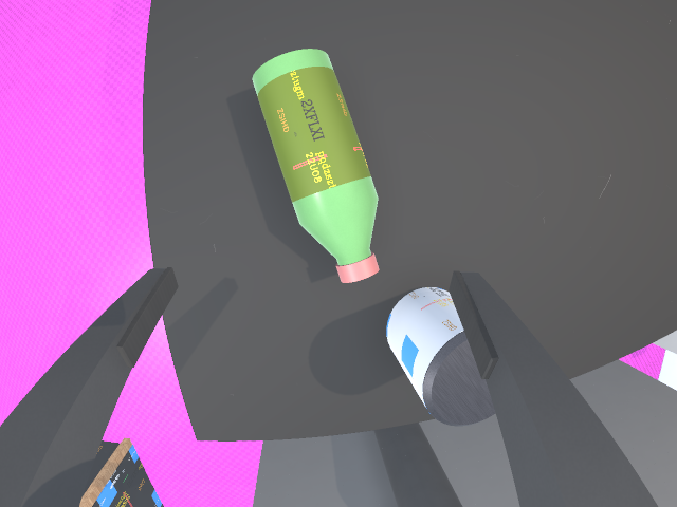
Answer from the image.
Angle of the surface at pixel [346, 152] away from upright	60 degrees
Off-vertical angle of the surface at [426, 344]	0 degrees
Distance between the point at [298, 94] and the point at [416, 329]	17.7 cm
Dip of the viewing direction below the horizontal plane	81 degrees
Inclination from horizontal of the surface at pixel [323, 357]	0 degrees
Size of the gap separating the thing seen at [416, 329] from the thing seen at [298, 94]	4.1 cm
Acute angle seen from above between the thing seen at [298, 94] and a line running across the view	72 degrees
